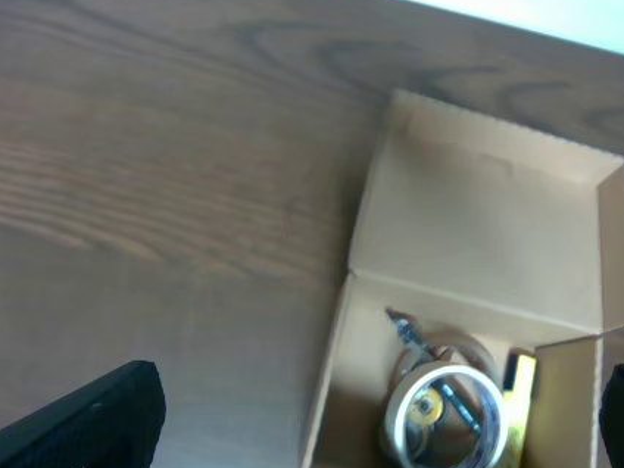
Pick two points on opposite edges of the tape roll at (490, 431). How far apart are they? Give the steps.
True span ≈ 9.3 cm
Opposite edges: (384, 423), (505, 423)
Apparent span = 505 − 384 = 121 px
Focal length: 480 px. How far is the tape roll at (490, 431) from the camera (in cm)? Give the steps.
Depth = focal length × true span ÷ apparent span = 480 × 9.3 ÷ 121 = 36.9 cm
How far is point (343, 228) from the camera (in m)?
0.45
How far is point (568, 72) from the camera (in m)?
0.56
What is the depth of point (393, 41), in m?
0.53
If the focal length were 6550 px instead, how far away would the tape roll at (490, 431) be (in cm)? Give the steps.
Depth = focal length × true span ÷ apparent span = 6550 × 9.3 ÷ 121 = 503.4 cm
